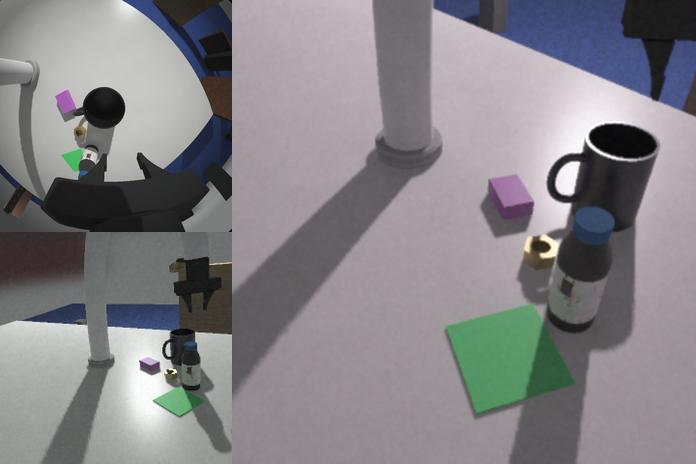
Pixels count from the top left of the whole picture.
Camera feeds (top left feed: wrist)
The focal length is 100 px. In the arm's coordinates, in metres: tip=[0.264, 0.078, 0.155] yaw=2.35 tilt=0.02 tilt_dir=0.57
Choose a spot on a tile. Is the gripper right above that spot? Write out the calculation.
Tile: at (73, 158)
Spot straight below the gripper: (115, 118)
Gap right in the picture ~ -0.141 m
Gap up in the picture ~ -0.149 m
Picture right, in the arm's axes = (cos(yaw), sin(yaw)) = (cos(2.35), sin(2.35)) = (-0.703, 0.711)
Picture up, in the arm's axes = (-sin(yaw), cos(yaw)) = (-0.711, -0.703)
Move = gap right * picture right + gap up * picture up = -0.141 * (-0.703, 0.711) + (-0.149) * (-0.711, -0.703) = (0.205, 0.004) m
Goal = tip + move = (0.264, 0.078) + (0.205, 0.004) = (0.469, 0.082) m
Distance to move = sqrt(0.205**2 + 0.004**2) = 0.205 m
Lined up (within 0.02 m)? 0.205 >= 0.02, so no
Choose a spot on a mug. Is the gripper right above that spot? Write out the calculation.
Mug: at (102, 107)
Spot straight below the gripper: (115, 118)
Gap right in the picture ~ -0.034 m
Gap up in the picture ~ 0.029 m
Picture right, in the arm's axes = (cos(yaw), sin(yaw)) = (cos(2.35), sin(2.35)) = (-0.703, 0.711)
Picture up, in the arm's axes = (-sin(yaw), cos(yaw)) = (-0.711, -0.703)
Move = gap right * picture right + gap up * picture up = -0.034 * (-0.703, 0.711) + 0.029 * (-0.711, -0.703) = (0.003, -0.045) m
Goal = tip + move = (0.264, 0.078) + (0.003, -0.045) = (0.267, 0.033) m
Distance to move = sqrt(0.003**2 + (-0.045)**2) = 0.045 m
Lined up (within 0.02 m)? 0.045 >= 0.02, so no
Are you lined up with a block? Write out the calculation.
Block: at (65, 101)
Spot straight below the gripper: (115, 118)
Gap right in the picture ~ -0.132 m
Gap up in the picture ~ 0.050 m
Picture right, in the arm's axes = (cos(yaw), sin(yaw)) = (cos(2.35), sin(2.35)) = (-0.703, 0.711)
Picture up, in the arm's axes = (-sin(yaw), cos(yaw)) = (-0.711, -0.703)
Move = gap right * picture right + gap up * picture up = -0.132 * (-0.703, 0.711) + 0.050 * (-0.711, -0.703) = (0.057, -0.129) m
Goal = tip + move = (0.264, 0.078) + (0.057, -0.129) = (0.321, -0.051) m
Distance to move = sqrt(0.057**2 + (-0.129)**2) = 0.141 m
Lined up (within 0.02 m)? 0.141 >= 0.02, so no
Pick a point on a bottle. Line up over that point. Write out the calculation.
Bottle: at (88, 160)
Spot straight below the gripper: (115, 118)
Gap right in the picture ~ -0.069 m
Gap up in the picture ~ -0.087 m
Picture right, in the arm's axes = (cos(yaw), sin(yaw)) = (cos(2.35), sin(2.35)) = (-0.703, 0.711)
Picture up, in the arm's axes = (-sin(yaw), cos(yaw)) = (-0.711, -0.703)
Move = gap right * picture right + gap up * picture up = -0.069 * (-0.703, 0.711) + (-0.087) * (-0.711, -0.703) = (0.110, 0.012) m
Goal = tip + move = (0.264, 0.078) + (0.110, 0.012) = (0.374, 0.090) m
Distance to move = sqrt(0.110**2 + 0.012**2) = 0.111 m
Lined up to begin with (within 0.02 m)? 0.111 >= 0.02, so no
